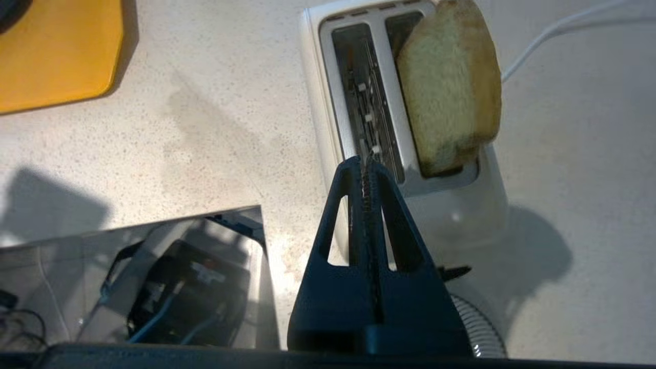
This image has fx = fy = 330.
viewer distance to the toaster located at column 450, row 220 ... 0.23m.
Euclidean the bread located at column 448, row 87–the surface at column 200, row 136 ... 0.34m.
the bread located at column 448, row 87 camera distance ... 0.20m.
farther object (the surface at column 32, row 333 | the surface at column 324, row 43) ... The surface at column 32, row 333.
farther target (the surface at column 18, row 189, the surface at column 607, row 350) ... The surface at column 18, row 189.
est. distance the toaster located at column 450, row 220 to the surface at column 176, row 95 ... 0.38m.
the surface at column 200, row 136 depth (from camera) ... 0.43m.
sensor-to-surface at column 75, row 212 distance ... 0.42m.
